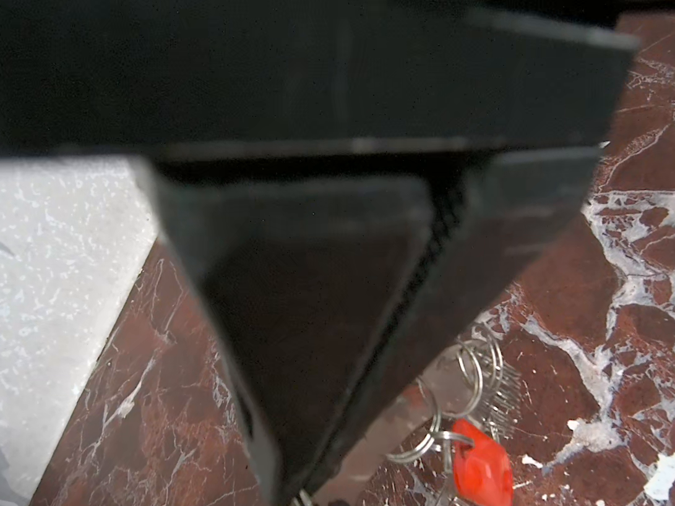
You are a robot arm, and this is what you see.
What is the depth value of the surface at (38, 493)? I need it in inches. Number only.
17.0
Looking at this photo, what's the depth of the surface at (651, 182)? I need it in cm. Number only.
27.3
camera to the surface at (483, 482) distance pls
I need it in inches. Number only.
9.0
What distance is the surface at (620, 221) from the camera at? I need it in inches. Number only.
10.6
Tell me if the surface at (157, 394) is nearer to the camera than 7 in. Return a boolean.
False
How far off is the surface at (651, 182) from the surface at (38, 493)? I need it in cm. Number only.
62.4
